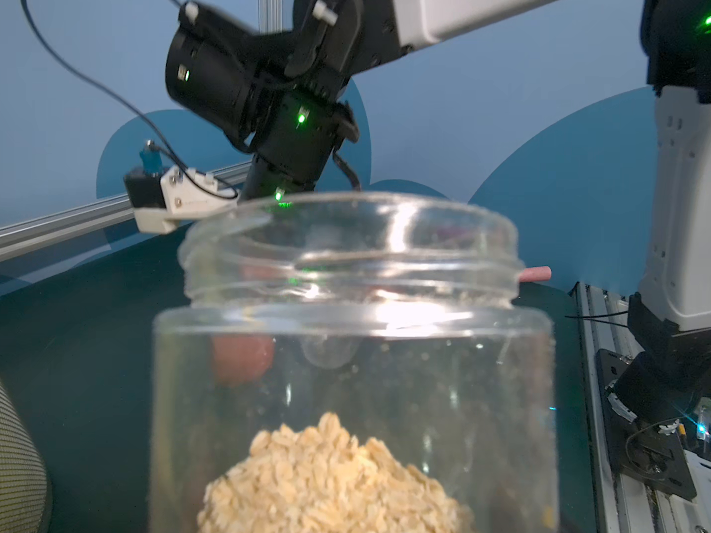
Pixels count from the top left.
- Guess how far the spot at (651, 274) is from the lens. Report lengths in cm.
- approx. 32.2cm
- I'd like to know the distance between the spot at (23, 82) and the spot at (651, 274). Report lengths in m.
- approx. 0.703m
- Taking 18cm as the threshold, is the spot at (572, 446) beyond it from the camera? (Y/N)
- Y
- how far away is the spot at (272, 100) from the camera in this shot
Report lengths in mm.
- approx. 245mm
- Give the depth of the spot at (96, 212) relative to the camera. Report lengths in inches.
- approx. 18.8in
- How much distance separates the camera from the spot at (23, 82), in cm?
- approx. 39.4cm
